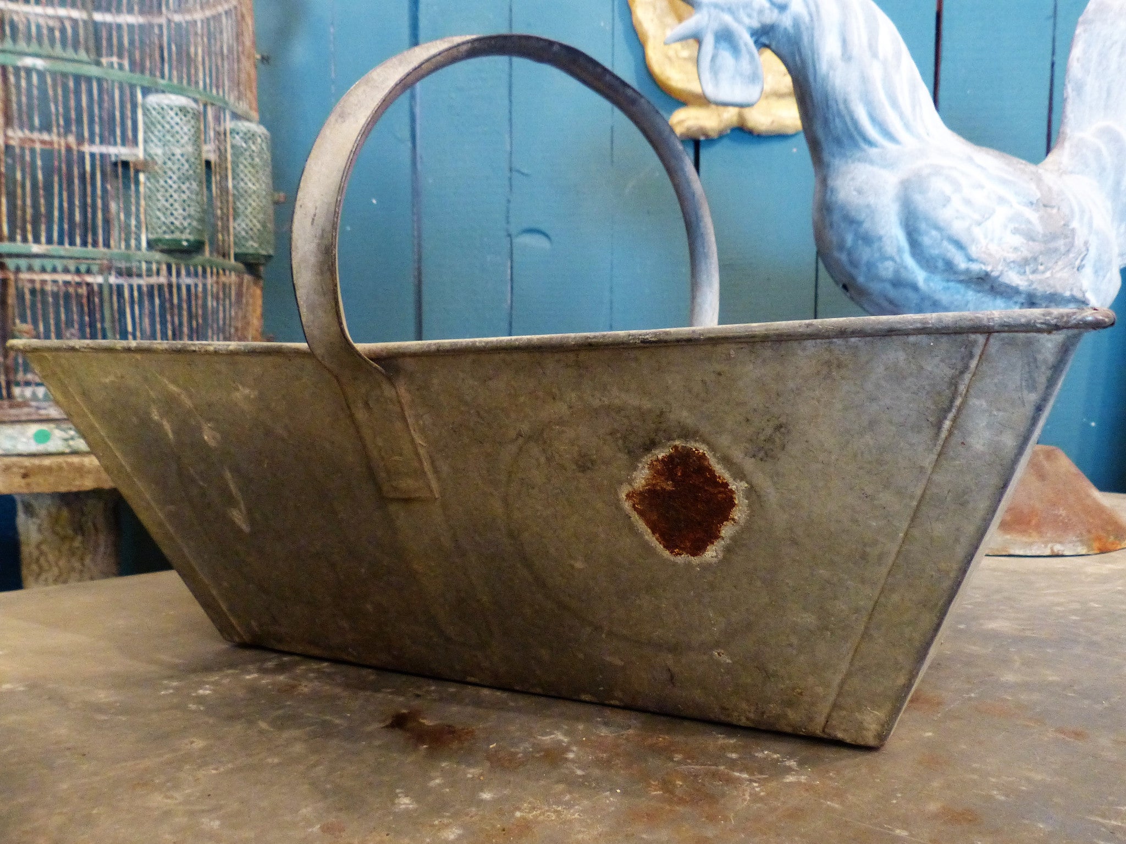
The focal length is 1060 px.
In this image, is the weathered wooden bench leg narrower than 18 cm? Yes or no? yes
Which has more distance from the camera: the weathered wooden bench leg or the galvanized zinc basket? the weathered wooden bench leg
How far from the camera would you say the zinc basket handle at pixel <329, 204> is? 44.3 cm
